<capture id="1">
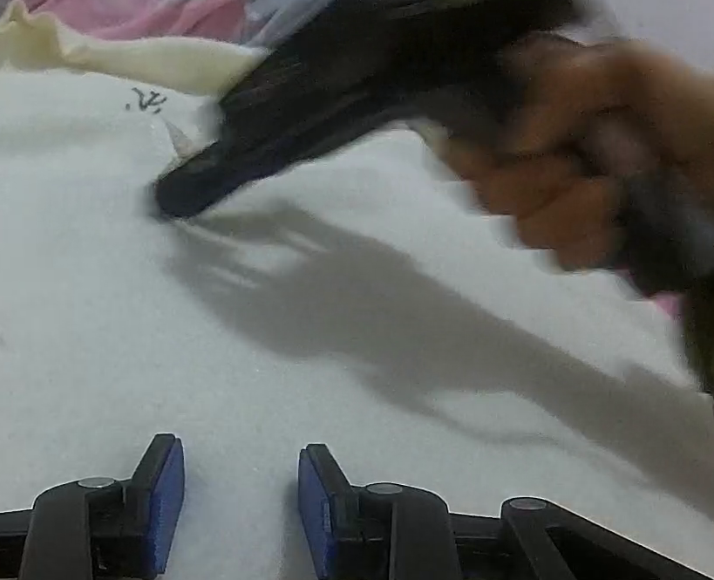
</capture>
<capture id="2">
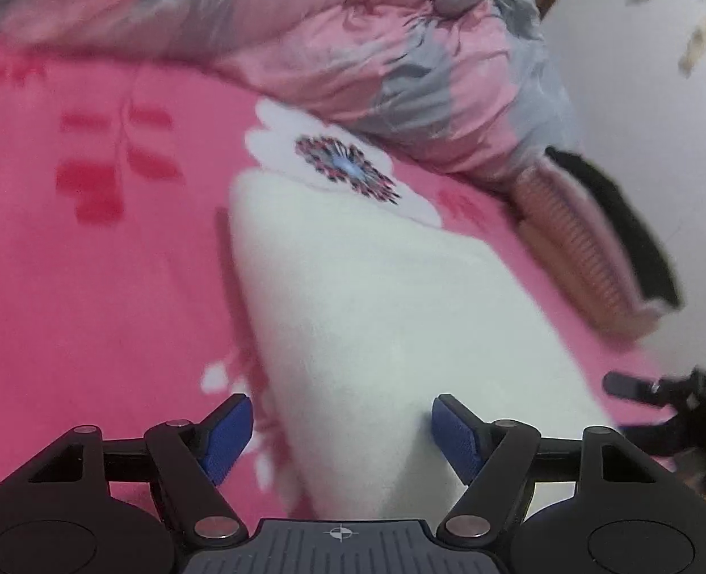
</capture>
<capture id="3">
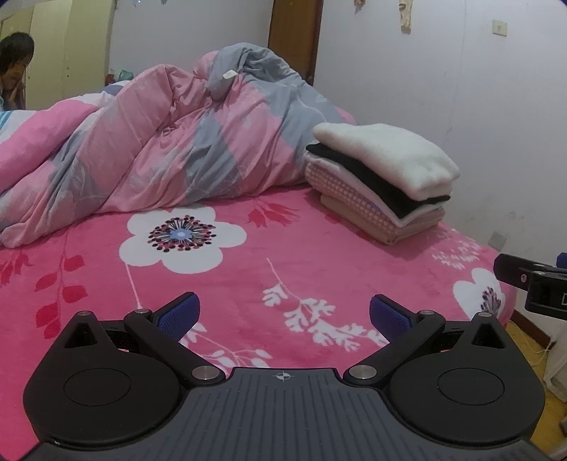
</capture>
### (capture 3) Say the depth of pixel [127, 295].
32.9 cm

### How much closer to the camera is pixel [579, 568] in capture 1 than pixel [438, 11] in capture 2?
53.4 cm

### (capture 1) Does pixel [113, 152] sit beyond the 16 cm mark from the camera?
yes

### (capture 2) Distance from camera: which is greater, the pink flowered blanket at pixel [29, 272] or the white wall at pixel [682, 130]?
the white wall

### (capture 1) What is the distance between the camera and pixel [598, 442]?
23.3 cm

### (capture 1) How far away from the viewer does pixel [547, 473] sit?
20.4 cm

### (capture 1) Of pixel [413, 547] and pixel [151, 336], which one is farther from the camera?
pixel [151, 336]

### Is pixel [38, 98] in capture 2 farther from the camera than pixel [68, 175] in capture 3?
no

